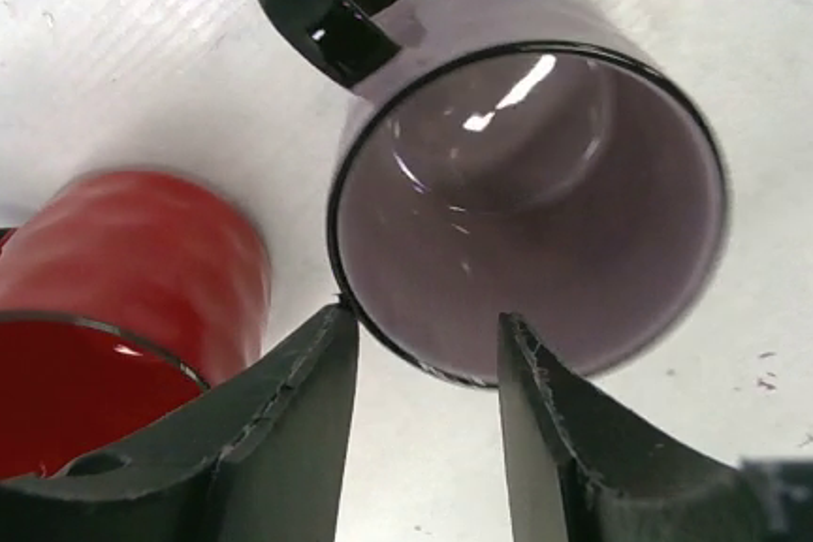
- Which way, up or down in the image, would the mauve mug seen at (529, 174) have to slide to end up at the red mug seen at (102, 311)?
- down
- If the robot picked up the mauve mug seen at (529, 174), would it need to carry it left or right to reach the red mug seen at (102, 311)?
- left
